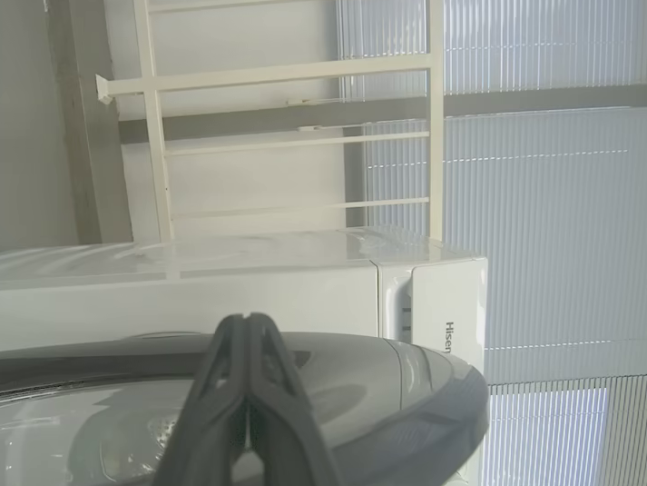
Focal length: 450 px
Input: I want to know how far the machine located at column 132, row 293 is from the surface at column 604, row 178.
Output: 1.36 m
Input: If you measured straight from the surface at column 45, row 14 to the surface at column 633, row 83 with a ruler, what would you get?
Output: 1.48 m
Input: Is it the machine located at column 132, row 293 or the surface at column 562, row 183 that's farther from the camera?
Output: the surface at column 562, row 183
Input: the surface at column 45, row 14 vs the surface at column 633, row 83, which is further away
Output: the surface at column 633, row 83
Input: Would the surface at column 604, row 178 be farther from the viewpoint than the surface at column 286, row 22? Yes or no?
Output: yes
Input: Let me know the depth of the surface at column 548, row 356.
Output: 1.46 m
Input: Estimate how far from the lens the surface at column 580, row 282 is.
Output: 1.42 m
